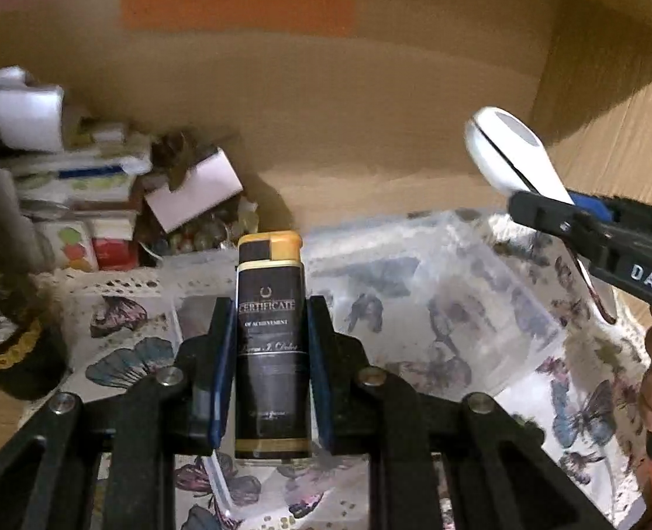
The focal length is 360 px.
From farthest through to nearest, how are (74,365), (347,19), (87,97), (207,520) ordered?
(347,19) → (87,97) → (74,365) → (207,520)

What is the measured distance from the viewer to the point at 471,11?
300 mm

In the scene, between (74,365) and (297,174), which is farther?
(297,174)

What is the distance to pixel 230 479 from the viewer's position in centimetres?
18.8

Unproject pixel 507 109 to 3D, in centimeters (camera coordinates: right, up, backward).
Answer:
(26.1, 20.2, -41.8)

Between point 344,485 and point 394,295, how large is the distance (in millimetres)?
184

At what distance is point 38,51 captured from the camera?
0.588 ft

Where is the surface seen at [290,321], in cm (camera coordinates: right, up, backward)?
(-1.0, -1.7, -10.7)

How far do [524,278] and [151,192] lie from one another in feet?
1.34

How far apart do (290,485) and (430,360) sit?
15.2 centimetres

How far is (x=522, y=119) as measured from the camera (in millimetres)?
441

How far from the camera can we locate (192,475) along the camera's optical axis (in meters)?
0.18

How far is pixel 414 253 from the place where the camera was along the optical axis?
1.255ft

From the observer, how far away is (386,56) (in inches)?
12.25

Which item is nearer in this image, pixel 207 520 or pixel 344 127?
pixel 207 520

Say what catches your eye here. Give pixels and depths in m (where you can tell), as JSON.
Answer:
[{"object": "clear plastic box", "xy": [424, 307]}, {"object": "gold cap", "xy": [285, 245], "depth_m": 0.119}]

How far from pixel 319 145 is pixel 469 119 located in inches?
8.20

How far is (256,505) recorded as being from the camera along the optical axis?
0.18 m
